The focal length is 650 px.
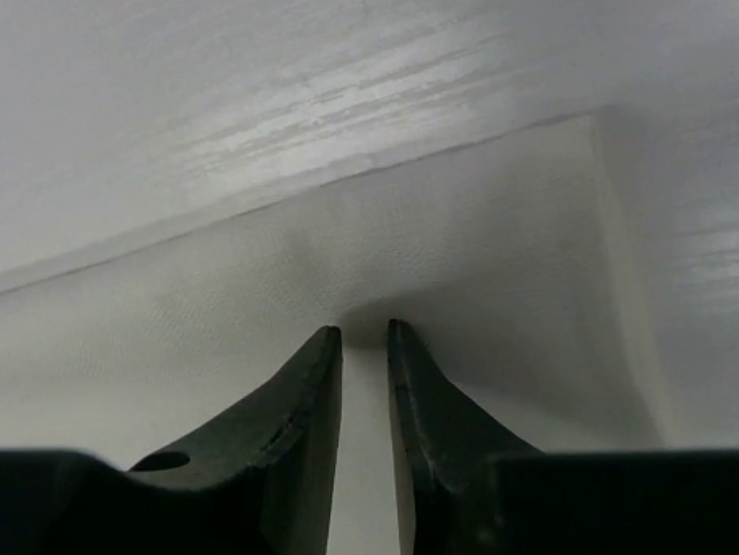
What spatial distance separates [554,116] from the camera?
0.397 feet

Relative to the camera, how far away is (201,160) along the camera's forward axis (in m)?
0.150

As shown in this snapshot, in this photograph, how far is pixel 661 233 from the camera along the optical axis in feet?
0.400

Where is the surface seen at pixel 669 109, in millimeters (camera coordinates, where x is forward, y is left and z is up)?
(114, -54, 30)

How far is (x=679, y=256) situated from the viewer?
122 millimetres

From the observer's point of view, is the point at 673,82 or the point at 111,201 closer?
the point at 673,82

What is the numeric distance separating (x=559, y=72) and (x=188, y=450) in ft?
0.299

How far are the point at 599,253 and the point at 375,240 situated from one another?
4.7cm

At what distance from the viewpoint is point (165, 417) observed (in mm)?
183

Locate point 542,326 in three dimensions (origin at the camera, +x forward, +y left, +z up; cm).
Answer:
(13.7, -3.7, -1.0)

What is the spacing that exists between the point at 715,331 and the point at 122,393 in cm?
15.3

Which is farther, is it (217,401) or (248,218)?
(217,401)

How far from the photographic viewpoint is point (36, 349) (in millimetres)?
192

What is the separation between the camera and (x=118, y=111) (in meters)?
0.153

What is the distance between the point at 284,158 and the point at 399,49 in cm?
3.6

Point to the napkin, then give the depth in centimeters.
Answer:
[484,236], 13.4 centimeters

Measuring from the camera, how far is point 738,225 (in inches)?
4.60

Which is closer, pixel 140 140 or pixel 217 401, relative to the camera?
pixel 140 140
